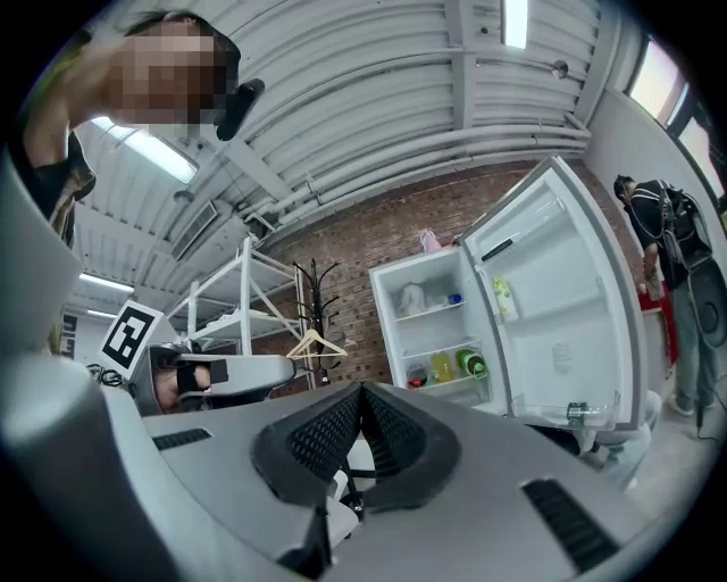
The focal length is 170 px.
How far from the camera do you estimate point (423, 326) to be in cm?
111.4

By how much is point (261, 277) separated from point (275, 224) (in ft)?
2.29

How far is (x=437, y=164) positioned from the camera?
1.34 metres

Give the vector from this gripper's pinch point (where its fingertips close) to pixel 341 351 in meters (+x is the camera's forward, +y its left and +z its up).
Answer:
(0.773, 0.106, -0.261)

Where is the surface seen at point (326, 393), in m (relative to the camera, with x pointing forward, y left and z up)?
(0.082, 0.019, -0.054)

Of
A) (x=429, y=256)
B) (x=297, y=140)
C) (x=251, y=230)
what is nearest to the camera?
(x=429, y=256)

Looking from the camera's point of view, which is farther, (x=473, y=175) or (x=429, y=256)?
(x=473, y=175)

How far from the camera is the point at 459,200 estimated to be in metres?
1.36

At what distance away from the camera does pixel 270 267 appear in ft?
4.45

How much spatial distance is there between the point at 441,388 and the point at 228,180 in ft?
8.40

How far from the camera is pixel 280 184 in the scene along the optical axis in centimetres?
155.1

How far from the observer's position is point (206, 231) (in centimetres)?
155.8

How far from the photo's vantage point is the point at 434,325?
3.585 feet

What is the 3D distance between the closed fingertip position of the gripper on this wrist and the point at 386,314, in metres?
0.69

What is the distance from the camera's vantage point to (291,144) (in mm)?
1264

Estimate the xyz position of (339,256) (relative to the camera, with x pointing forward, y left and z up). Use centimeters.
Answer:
(160.4, 22.5, 34.5)

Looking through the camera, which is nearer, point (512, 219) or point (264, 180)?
point (512, 219)

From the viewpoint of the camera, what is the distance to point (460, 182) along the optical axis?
1.40 metres

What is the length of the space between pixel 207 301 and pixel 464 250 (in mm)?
2283

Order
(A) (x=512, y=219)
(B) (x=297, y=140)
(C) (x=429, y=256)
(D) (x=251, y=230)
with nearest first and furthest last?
(A) (x=512, y=219) → (C) (x=429, y=256) → (B) (x=297, y=140) → (D) (x=251, y=230)

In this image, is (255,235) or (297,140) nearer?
(297,140)

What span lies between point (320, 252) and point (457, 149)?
1.66m

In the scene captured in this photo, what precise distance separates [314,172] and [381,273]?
5.068 feet

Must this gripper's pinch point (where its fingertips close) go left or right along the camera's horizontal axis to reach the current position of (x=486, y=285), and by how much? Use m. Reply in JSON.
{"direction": "right", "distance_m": 0.485}

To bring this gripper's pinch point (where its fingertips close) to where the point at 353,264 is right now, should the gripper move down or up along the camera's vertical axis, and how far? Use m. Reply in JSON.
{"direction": "up", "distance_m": 0.309}

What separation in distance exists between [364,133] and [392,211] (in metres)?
0.83

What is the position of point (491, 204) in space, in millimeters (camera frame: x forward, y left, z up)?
(1254, -1173, 810)
